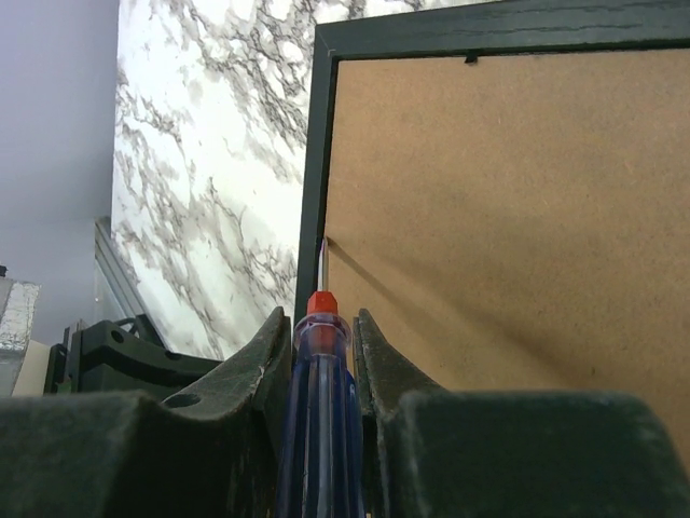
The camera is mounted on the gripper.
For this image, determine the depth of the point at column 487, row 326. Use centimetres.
16.8
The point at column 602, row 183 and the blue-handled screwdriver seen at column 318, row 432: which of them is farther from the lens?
point at column 602, row 183
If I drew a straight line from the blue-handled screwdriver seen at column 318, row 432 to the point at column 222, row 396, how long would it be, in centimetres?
3.1
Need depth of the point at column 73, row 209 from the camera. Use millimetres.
583
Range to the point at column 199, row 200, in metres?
0.360
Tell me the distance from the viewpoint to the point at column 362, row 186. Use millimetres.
204
